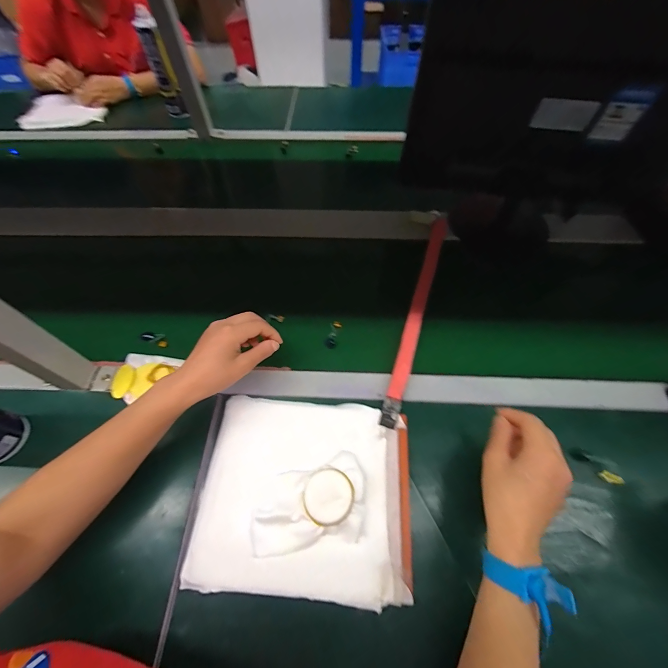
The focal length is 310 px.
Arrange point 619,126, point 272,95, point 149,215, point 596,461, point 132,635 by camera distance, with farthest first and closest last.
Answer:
1. point 272,95
2. point 149,215
3. point 619,126
4. point 596,461
5. point 132,635

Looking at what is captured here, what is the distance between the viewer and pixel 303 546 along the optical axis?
351 millimetres

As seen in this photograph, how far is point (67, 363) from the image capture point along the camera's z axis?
43.4 centimetres

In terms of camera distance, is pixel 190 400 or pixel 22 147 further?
pixel 22 147

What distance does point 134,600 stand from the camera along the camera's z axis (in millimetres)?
334

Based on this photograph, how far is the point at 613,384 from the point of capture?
1.497ft

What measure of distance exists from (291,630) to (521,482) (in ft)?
0.89

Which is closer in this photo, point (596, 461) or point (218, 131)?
point (596, 461)

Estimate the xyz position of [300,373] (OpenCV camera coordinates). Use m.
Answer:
(-0.052, 0.060, 0.477)

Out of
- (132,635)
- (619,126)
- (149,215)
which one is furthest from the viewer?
(149,215)

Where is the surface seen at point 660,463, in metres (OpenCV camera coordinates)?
(0.418, 0.166, 0.400)

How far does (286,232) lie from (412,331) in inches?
13.90

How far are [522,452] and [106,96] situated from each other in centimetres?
141.4

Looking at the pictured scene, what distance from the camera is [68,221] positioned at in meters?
0.69

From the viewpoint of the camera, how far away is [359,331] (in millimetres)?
523

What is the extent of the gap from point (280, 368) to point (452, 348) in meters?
0.28

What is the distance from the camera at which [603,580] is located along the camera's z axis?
0.34 metres

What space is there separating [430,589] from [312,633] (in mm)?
128

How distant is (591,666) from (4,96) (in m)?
1.89

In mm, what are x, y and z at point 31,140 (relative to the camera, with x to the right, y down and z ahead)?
(-860, -550, 887)

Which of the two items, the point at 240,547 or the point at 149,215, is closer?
the point at 240,547

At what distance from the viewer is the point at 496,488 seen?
0.30 meters

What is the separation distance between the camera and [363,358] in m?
0.49
